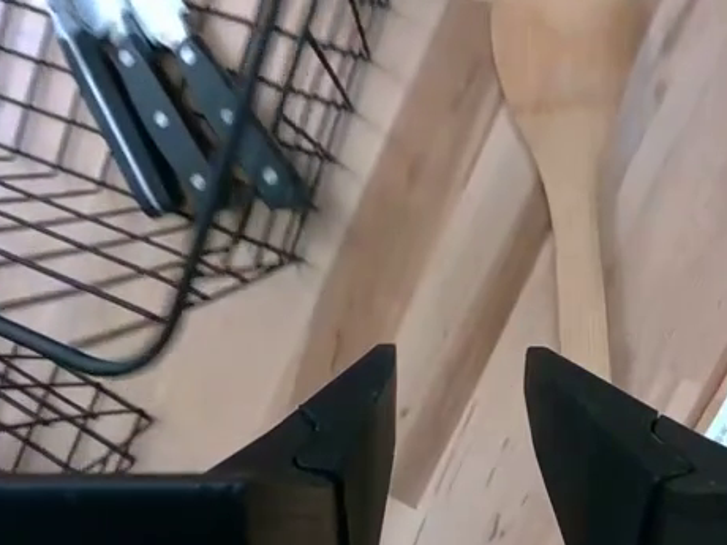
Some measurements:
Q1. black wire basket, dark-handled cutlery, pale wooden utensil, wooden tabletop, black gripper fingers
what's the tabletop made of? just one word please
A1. wood

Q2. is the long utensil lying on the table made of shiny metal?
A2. no, the long utensil on the table is made of pale wood.

Q3. State the lateral offset of the point at (571, 190) with respect to the gripper tips.
A3. 2.4 in right.

Q4. how far ahead along the gripper direction is the point at (571, 190)
A4. 5.2 in.

Q5. In the eye-in-hand camera, how far vertically is the point at (571, 190) from the gripper's approach line?
A5. 0.7 in up.

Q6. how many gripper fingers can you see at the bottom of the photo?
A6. there are two gripper fingers at the bottom.

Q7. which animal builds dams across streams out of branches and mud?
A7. beavers build dams out of branches and mud.

